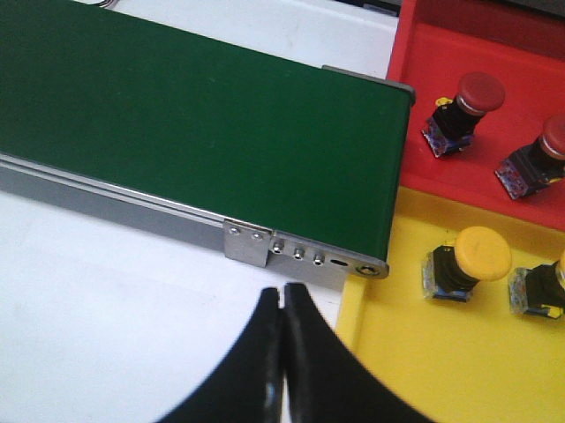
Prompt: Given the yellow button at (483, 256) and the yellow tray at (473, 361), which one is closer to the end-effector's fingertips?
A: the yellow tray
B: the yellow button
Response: B

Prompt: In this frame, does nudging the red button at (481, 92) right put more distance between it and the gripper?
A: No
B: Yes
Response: B

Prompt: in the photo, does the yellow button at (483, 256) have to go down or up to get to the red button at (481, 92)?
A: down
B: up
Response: B

